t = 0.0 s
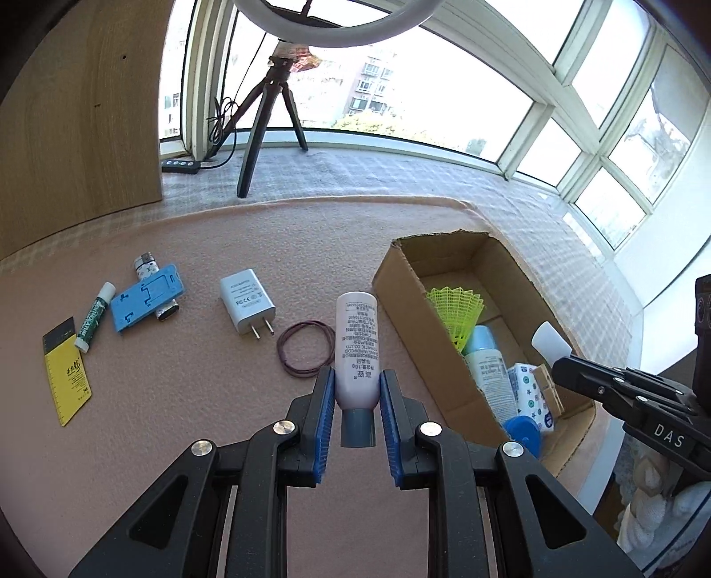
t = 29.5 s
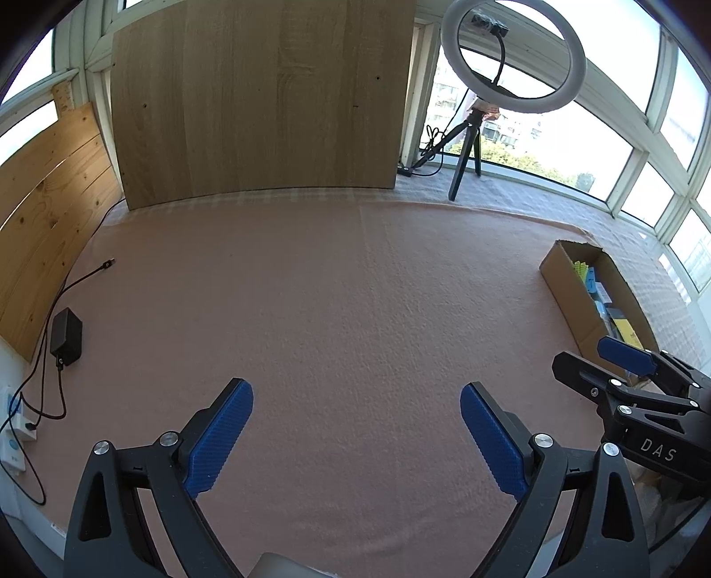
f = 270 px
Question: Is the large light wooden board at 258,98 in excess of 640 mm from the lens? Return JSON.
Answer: {"answer": false}

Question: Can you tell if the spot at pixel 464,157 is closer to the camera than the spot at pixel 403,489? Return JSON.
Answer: {"answer": false}

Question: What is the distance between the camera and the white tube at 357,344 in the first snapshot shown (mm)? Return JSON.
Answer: {"answer_mm": 119}

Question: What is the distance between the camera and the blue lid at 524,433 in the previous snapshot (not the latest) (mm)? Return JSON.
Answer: {"answer_mm": 179}

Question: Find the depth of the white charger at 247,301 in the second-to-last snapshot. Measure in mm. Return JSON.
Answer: {"answer_mm": 210}

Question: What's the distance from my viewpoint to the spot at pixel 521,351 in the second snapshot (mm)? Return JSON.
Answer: {"answer_mm": 290}

